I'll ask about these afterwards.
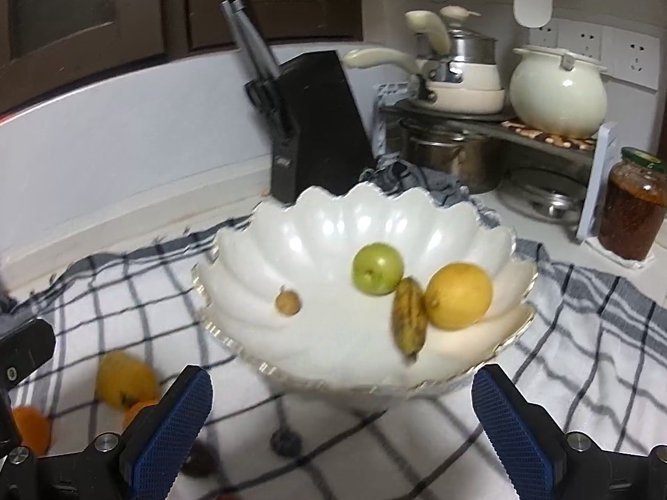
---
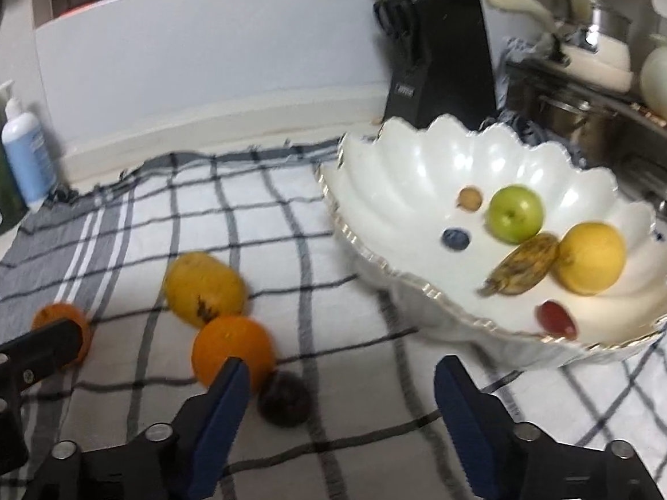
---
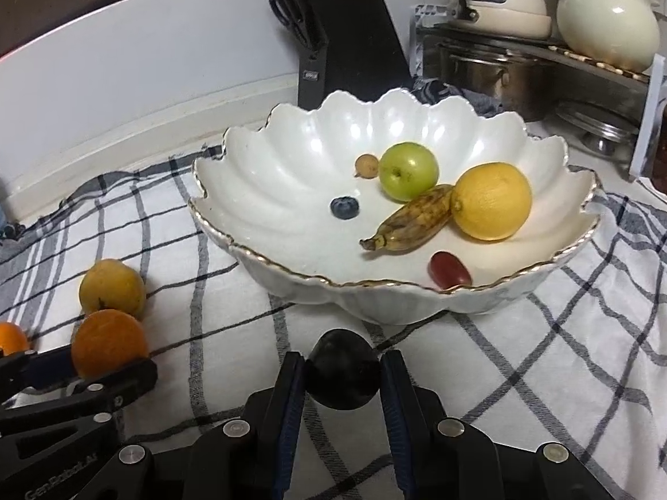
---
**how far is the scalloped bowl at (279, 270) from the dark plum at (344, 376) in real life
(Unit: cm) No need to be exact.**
Roughly 5 cm

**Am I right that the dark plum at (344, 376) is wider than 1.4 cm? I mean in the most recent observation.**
Yes

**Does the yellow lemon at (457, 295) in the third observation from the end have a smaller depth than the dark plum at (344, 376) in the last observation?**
No

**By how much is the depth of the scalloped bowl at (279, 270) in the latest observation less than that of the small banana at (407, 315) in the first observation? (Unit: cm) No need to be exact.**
12 cm

